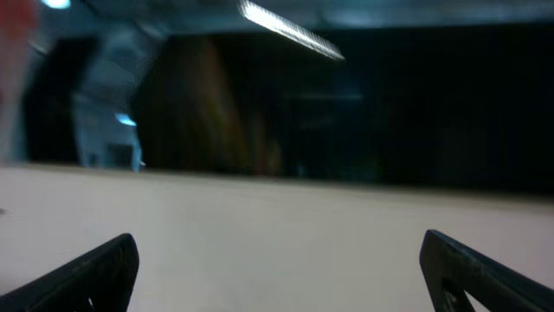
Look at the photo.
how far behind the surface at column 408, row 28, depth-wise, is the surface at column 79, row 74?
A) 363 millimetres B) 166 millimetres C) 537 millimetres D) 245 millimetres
D)
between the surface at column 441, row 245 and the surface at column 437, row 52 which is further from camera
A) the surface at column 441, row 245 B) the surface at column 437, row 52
B)
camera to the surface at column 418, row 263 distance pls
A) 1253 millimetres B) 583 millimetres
B)
